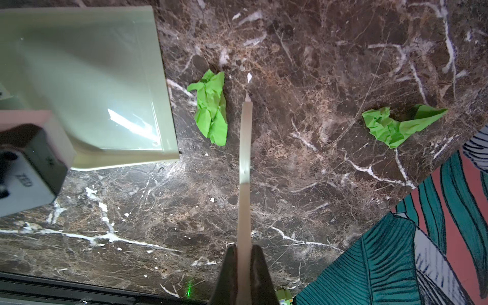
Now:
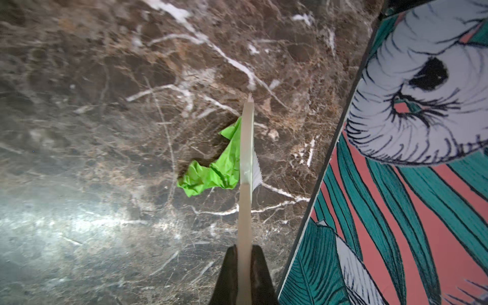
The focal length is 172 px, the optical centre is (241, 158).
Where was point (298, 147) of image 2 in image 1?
[438, 138]
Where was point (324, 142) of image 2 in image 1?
[458, 143]
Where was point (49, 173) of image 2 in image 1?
[294, 84]
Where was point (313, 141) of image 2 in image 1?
[451, 138]
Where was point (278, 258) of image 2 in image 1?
[363, 225]
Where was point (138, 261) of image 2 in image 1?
[292, 177]
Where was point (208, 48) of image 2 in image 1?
[441, 23]
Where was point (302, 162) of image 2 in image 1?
[432, 152]
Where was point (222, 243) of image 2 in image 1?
[342, 192]
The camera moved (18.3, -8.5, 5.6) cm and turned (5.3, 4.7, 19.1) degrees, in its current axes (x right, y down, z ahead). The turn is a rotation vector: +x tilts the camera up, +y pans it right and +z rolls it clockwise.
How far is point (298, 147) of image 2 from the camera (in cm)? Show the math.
In image 1: (438, 138)
Lens distortion: small
With the camera's turn undone = (438, 138) rotated by (-5.3, -4.7, -19.1) degrees = (392, 100)
Parallax in x = 392 - 298 = 94 px
Pixels from centre = 392 - 241 = 151 px
Depth = (focal length * move right - pixels from centre * move ahead) / parallax = (172 * 18.3 - 151 * 5.6) / 94 = (3147.6 - 845.6) / 94 = 2302 / 94 = 24.5 cm
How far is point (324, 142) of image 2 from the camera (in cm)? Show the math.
In image 1: (458, 143)
Lens distortion: small
With the camera's turn undone = (458, 143) rotated by (-5.3, -4.7, -19.1) degrees = (409, 99)
Parallax in x = 409 - 324 = 85 px
Pixels from centre = 409 - 241 = 168 px
Depth = (focal length * move right - pixels from centre * move ahead) / parallax = (172 * 18.3 - 168 * 5.6) / 85 = (3147.6 - 940.8) / 85 = 2206.8 / 85 = 26.0 cm
